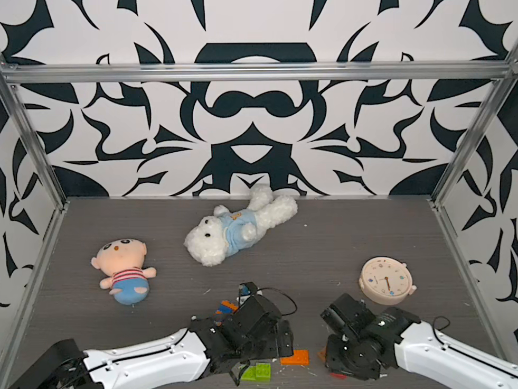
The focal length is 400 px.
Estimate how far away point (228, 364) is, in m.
0.62
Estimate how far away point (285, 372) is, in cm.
89.2
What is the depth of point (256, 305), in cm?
64.3
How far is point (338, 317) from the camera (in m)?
0.69
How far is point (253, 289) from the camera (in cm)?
78.8
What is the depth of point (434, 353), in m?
0.54
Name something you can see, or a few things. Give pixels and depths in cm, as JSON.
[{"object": "lime green 2x2 lego brick", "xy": [262, 369], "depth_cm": 86.8}, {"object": "pink round toy clock", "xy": [382, 278], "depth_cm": 102.4}, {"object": "plush doll striped shirt", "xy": [124, 258], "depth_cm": 99.0}, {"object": "white teddy bear blue shirt", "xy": [216, 236], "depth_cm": 102.4}]
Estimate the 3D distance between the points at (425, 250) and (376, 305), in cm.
26.2
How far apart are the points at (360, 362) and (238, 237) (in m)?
0.44
